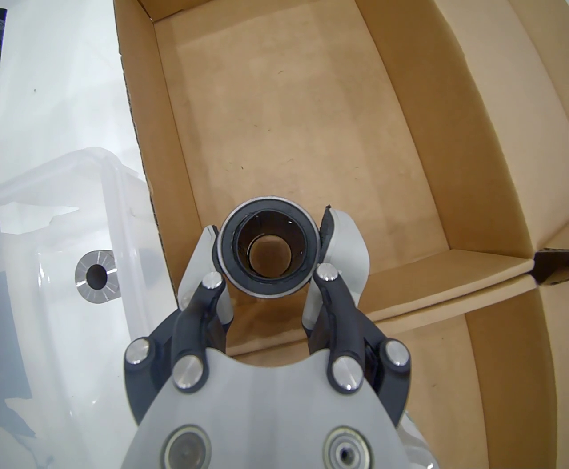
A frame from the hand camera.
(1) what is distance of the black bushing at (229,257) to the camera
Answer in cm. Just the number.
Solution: 10.5
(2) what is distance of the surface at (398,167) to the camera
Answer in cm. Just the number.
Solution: 17.7
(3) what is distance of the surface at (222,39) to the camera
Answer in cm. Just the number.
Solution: 19.6
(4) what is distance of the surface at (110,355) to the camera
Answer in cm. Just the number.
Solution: 19.3
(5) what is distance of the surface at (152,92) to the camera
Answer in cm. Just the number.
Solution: 16.7
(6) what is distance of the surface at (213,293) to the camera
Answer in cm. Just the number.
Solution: 8.4
